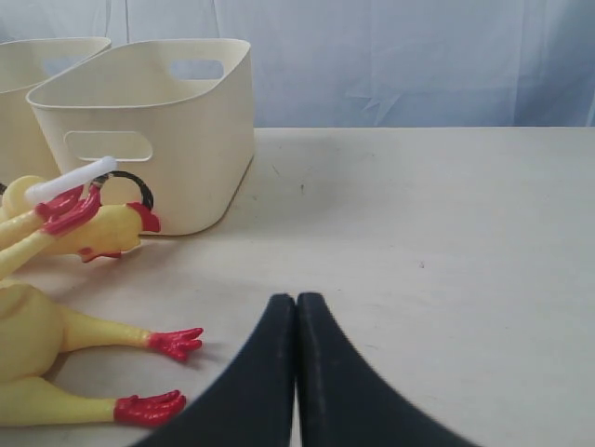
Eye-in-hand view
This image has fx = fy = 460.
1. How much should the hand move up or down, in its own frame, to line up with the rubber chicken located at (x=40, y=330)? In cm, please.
The up/down offset of the rubber chicken located at (x=40, y=330) from the tool axis, in the gripper's frame, is 11.4 cm down.
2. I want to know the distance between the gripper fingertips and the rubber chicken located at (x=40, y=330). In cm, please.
From the end effector fingertips to the rubber chicken located at (x=40, y=330) it is 25.8 cm.
